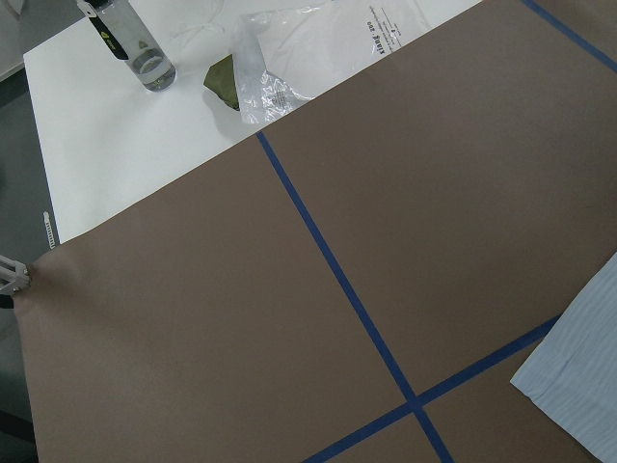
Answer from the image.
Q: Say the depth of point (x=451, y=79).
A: About 22.7 inches.
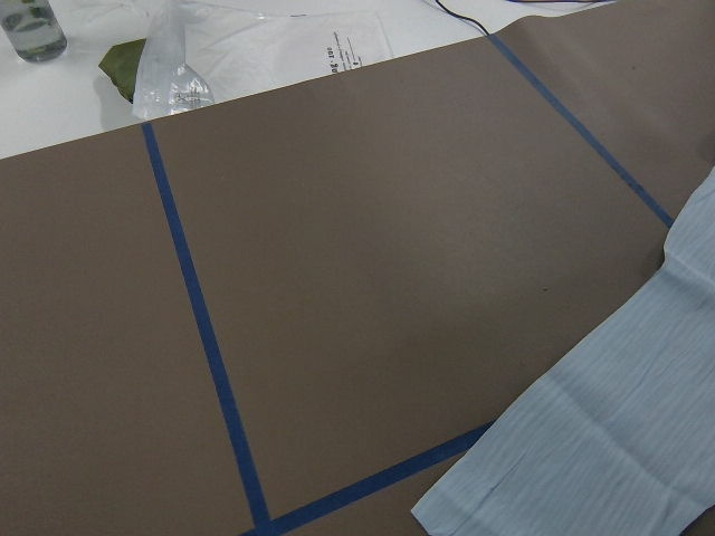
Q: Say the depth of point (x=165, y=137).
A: About 20.0 inches.
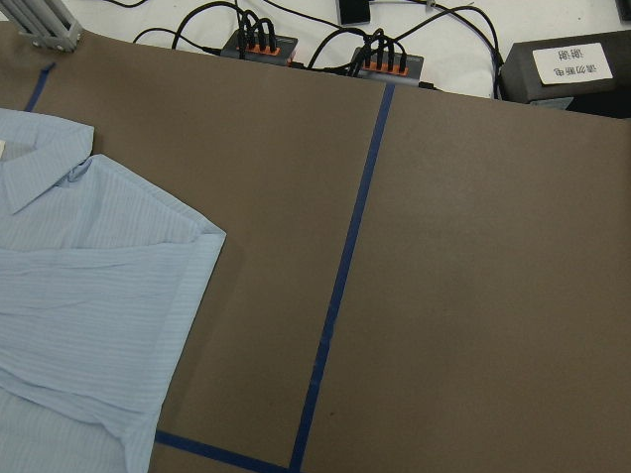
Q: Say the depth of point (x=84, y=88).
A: About 21.0 inches.
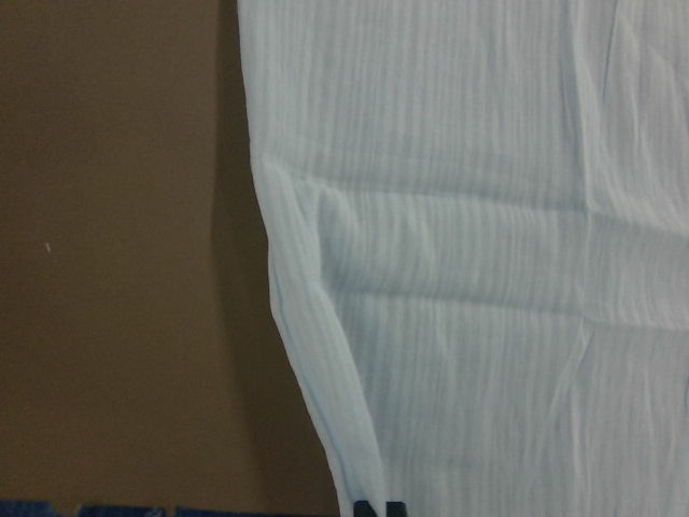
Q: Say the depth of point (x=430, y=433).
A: About 7.1 inches.
